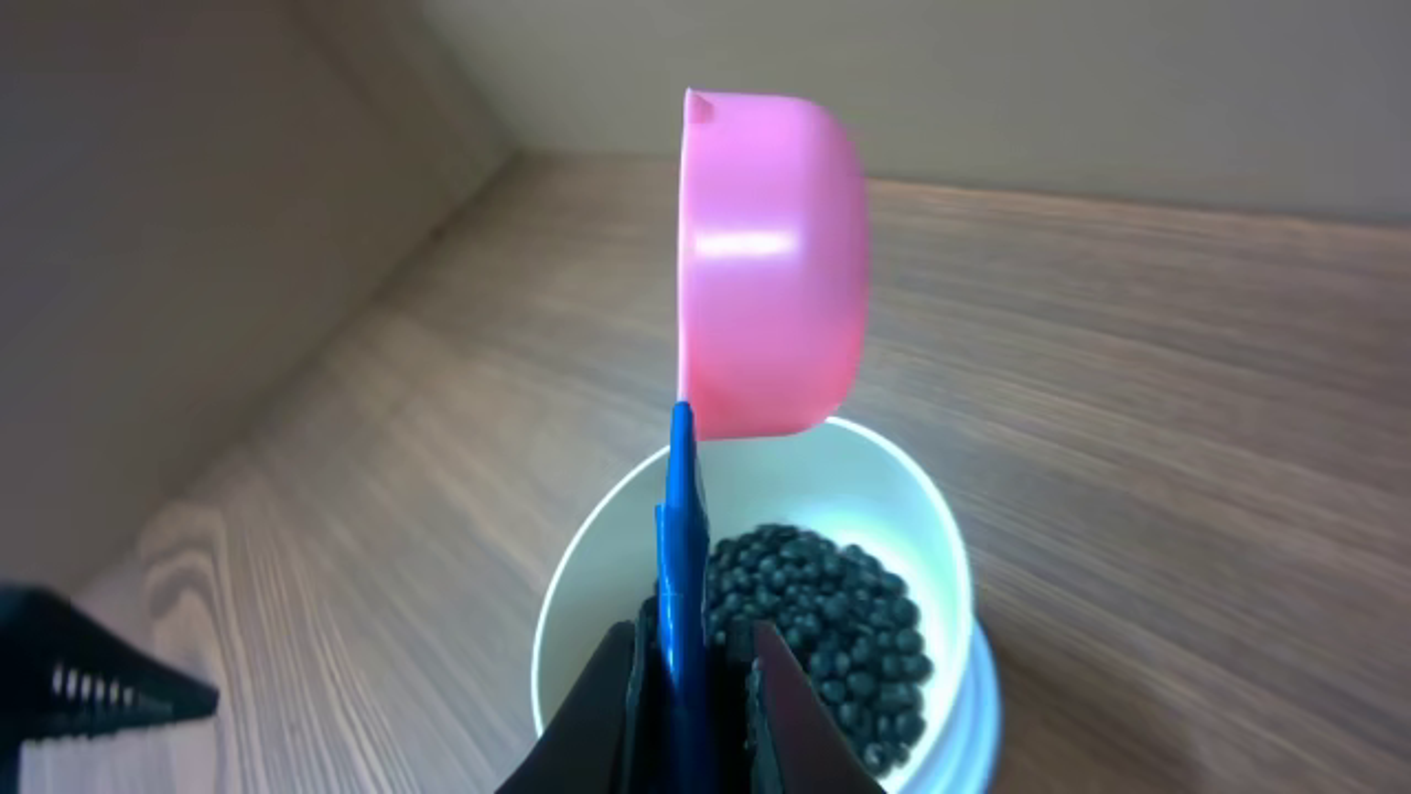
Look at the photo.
Question: Width of the pink scoop near [772, 228] please. Tell me briefly.
Answer: Best guess: 1.5 inches.

Question: how big is the pink scoop near [772, 228] lengthwise
Tell me briefly.
Answer: around 2.7 inches

Question: Let me know the depth of the pink scoop near [772, 228]. Tell me briefly.
Answer: Around 5.1 inches.

